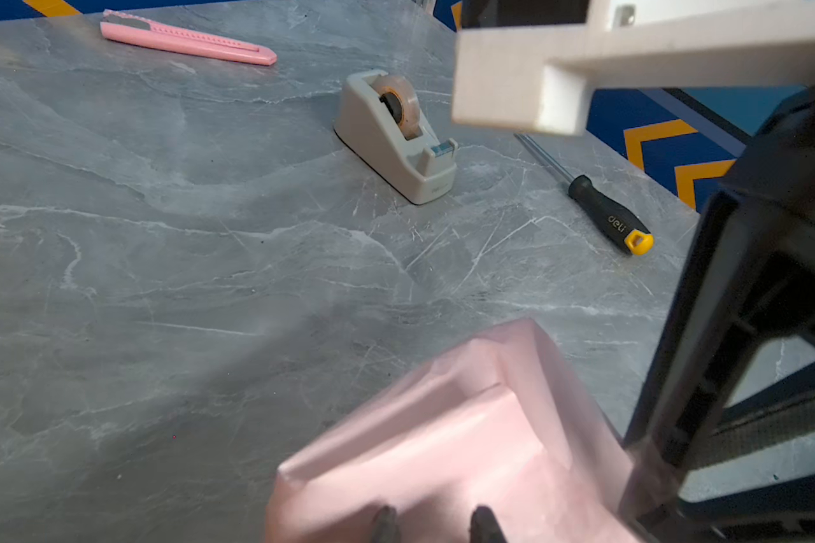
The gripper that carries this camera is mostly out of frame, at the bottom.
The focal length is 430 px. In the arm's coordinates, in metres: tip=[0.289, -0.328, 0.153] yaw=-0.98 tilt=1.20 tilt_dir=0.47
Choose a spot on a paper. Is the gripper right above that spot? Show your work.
Paper: at (488, 428)
Where the gripper would land: (429, 538)
Error right in the image ≈ 0.014 m
Error up in the image ≈ 0.022 m
Image right, in the arm's axes = (cos(yaw), sin(yaw)) = (cos(-0.98), sin(-0.98)) = (0.557, -0.830)
Image up, in the arm's axes = (-sin(yaw), cos(yaw)) = (0.830, 0.557)
Move = error right * image right + error up * image up = 0.014 * (0.557, -0.830) + 0.022 * (0.830, 0.557) = (0.026, 0.001) m
New position = tip + move = (0.289, -0.328) + (0.026, 0.001) = (0.315, -0.327) m
Distance to move = sqrt(0.026^2 + 0.001^2) = 0.026 m
Lined up (within 0.02 m)? 0.026 >= 0.02, so no
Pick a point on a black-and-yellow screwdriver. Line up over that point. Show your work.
Black-and-yellow screwdriver: at (611, 216)
Where the gripper would land: (429, 538)
Error right in the image ≈ 0.215 m
Error up in the image ≈ 0.296 m
Image right, in the arm's axes = (cos(yaw), sin(yaw)) = (cos(-0.98), sin(-0.98)) = (0.557, -0.830)
Image up, in the arm's axes = (-sin(yaw), cos(yaw)) = (0.830, 0.557)
Move = error right * image right + error up * image up = 0.215 * (0.557, -0.830) + 0.296 * (0.830, 0.557) = (0.365, -0.014) m
New position = tip + move = (0.289, -0.328) + (0.365, -0.014) = (0.654, -0.342) m
Distance to move = sqrt(0.365^2 + (-0.014)^2) = 0.365 m
Lined up before the move (within 0.02 m)? 0.365 >= 0.02, so no
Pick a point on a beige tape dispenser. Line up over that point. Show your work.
Beige tape dispenser: at (382, 126)
Where the gripper would land: (429, 538)
Error right in the image ≈ -0.015 m
Error up in the image ≈ 0.306 m
Image right, in the arm's axes = (cos(yaw), sin(yaw)) = (cos(-0.98), sin(-0.98)) = (0.557, -0.830)
Image up, in the arm's axes = (-sin(yaw), cos(yaw)) = (0.830, 0.557)
Move = error right * image right + error up * image up = -0.015 * (0.557, -0.830) + 0.306 * (0.830, 0.557) = (0.246, 0.183) m
New position = tip + move = (0.289, -0.328) + (0.246, 0.183) = (0.535, -0.145) m
Distance to move = sqrt(0.246^2 + 0.183^2) = 0.307 m
Lined up before the move (within 0.02 m)? 0.307 >= 0.02, so no
